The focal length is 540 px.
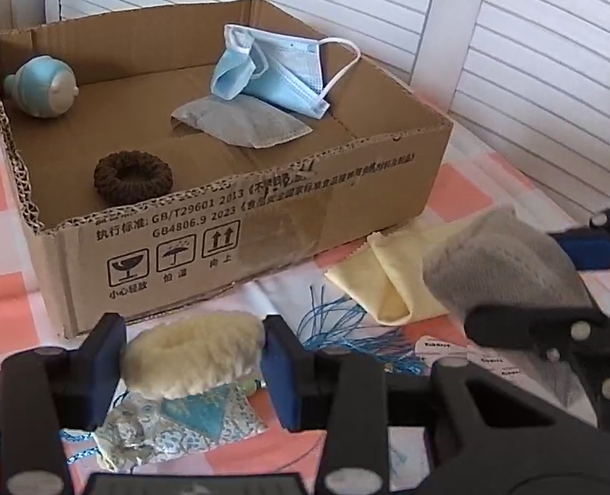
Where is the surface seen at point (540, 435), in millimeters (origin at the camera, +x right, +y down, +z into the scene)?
(36, 28, 72)

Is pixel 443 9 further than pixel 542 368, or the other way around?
pixel 443 9

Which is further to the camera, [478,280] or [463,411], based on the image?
[478,280]

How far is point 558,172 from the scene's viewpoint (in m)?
0.519

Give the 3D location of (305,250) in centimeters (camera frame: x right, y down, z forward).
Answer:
(0.0, 0.2, 31.7)

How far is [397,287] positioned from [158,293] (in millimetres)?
137

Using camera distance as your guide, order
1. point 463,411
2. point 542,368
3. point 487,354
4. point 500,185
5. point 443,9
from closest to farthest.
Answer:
1. point 463,411
2. point 542,368
3. point 487,354
4. point 500,185
5. point 443,9

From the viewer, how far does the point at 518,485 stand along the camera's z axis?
6.3 centimetres

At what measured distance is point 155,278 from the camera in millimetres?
256

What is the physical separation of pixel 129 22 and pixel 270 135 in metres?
0.168

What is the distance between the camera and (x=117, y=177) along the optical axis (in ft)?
0.984

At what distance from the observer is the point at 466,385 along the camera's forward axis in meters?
0.093

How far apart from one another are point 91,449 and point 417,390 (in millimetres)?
172

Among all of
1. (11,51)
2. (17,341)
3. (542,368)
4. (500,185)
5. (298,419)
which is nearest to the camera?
(298,419)

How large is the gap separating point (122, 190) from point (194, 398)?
0.136m

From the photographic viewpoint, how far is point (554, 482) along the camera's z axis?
0.205 feet

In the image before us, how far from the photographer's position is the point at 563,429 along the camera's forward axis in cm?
7.4

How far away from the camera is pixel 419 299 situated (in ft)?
1.009

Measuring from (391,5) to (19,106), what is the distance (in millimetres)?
418

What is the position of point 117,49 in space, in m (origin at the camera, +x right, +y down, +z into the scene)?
(-0.154, -0.167, 0.414)

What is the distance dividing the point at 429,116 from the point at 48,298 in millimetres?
253

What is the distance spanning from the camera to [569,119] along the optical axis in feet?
1.593

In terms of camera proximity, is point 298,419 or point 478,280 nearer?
point 298,419
